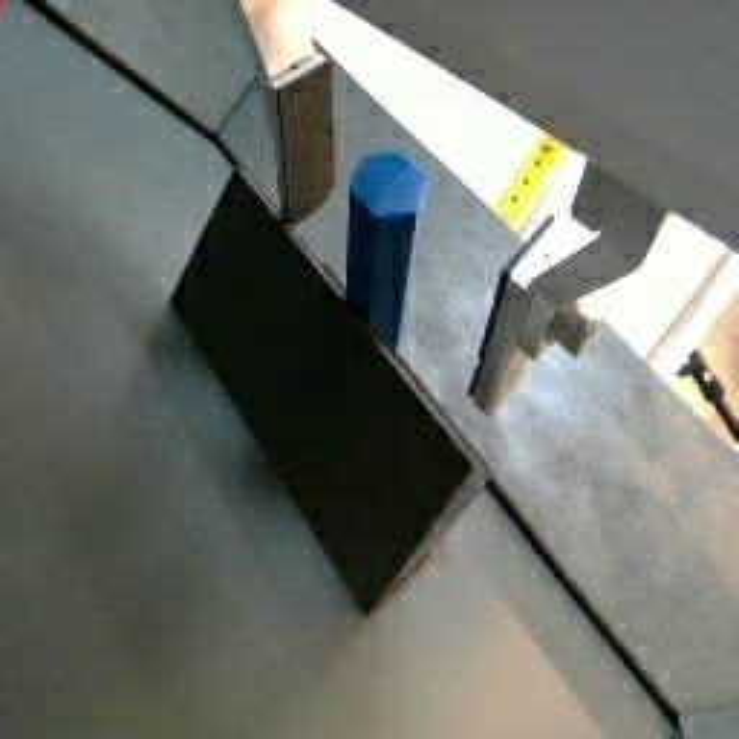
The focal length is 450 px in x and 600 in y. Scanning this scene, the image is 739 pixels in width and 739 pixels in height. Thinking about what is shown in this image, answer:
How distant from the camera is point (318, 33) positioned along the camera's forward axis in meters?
0.631

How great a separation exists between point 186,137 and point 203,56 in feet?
0.337

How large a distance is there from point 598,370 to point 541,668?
0.876ft

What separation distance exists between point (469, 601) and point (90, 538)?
155 millimetres

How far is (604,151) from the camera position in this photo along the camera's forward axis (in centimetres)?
6.6

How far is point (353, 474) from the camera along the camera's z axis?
0.142m

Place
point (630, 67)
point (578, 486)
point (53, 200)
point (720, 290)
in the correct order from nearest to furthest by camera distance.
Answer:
1. point (630, 67)
2. point (53, 200)
3. point (578, 486)
4. point (720, 290)

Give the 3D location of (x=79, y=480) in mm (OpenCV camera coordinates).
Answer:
(-61, 18, 97)

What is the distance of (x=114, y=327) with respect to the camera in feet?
0.468

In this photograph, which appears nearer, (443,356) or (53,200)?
(53,200)

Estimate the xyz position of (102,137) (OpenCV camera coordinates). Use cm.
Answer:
(-14.5, -9.9, 25.2)

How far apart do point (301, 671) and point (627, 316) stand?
19.85 inches

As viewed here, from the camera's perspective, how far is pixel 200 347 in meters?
0.173

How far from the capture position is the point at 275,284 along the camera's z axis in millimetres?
159

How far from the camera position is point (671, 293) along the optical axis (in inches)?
18.73

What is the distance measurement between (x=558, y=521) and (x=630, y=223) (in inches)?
11.49

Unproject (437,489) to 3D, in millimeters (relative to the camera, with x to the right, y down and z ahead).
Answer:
(22, 25, 131)

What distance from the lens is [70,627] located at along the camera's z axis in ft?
0.251

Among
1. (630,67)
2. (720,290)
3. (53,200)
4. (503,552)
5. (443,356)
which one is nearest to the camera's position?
(630,67)

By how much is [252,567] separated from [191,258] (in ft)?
0.329

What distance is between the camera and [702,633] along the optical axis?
0.317m

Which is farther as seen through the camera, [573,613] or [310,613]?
[573,613]

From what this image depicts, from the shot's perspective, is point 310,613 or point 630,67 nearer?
point 630,67
